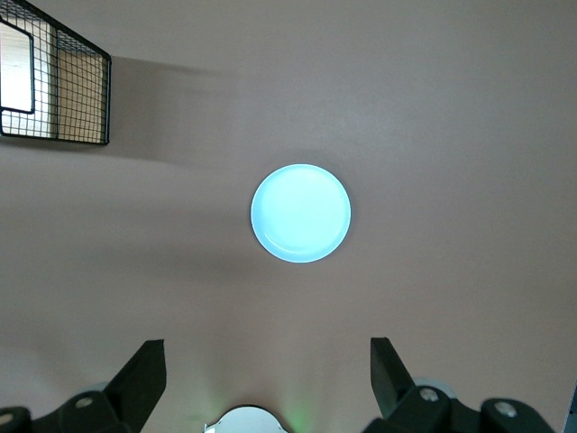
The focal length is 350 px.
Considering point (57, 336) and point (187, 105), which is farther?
point (57, 336)

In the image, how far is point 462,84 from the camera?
63.0cm

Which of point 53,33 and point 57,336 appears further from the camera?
point 57,336

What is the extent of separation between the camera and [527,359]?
0.72 m

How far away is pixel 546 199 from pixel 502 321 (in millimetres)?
257

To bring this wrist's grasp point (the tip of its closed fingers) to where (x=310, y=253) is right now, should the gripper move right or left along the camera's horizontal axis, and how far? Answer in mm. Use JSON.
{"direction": "right", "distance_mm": 49}

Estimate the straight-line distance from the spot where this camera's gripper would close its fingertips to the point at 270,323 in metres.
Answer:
0.56

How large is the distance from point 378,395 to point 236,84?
59.4cm

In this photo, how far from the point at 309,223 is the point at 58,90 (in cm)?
44.7

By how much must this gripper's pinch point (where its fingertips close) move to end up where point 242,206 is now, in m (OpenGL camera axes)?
(-0.080, 0.082, -0.498)

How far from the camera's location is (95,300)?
68.7 cm

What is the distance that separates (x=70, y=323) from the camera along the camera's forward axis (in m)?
0.69

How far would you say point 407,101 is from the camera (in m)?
0.63

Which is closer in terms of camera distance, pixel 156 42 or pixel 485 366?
pixel 156 42

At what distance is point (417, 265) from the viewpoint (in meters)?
0.69

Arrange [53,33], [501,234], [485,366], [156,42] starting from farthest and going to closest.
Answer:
[485,366]
[501,234]
[156,42]
[53,33]

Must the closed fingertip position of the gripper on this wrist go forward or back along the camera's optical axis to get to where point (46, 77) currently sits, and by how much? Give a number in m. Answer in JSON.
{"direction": "forward", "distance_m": 0.295}

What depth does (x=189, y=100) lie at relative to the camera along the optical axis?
62.9 centimetres

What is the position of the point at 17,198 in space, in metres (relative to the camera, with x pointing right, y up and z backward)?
(-0.516, 0.038, -0.652)

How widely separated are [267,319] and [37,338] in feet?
1.53

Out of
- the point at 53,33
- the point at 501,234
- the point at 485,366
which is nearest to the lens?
the point at 53,33

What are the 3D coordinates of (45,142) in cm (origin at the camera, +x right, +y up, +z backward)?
(-45.2, 13.8, -63.7)

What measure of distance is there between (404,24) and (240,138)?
1.162 feet

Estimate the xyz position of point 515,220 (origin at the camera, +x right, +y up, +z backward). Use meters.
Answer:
(0.436, -0.005, -0.672)

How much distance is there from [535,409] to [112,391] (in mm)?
926

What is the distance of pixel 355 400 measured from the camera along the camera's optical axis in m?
0.73

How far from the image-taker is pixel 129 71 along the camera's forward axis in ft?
2.03
